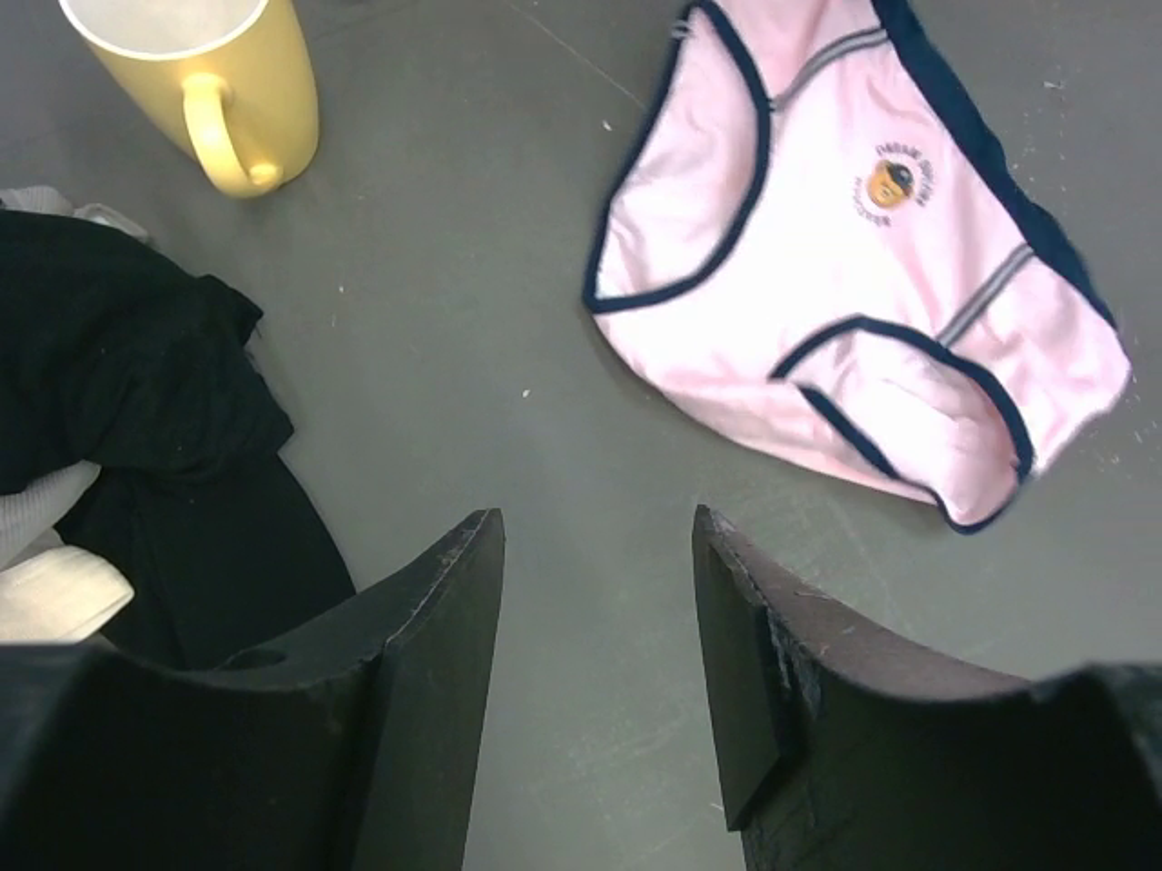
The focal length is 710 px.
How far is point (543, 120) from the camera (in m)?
0.385
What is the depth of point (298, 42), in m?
0.307
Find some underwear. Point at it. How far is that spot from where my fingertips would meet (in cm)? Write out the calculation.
Where the fingertips would meet: at (594, 528), depth ≈ 14.9 cm
Underwear: at (825, 264), depth ≈ 37.5 cm
Ahead = object depth - fingertip depth = 37.5 - 14.9 = 22.6 cm
Right of the fingertips ≈ 12.4 cm
Down from the fingertips ≈ -11.1 cm
Total distance = √(ahead² + right² + down²) = √(22.6² + 12.4² + (-11.1)²) = 28.1 cm
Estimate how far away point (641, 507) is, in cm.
33.8
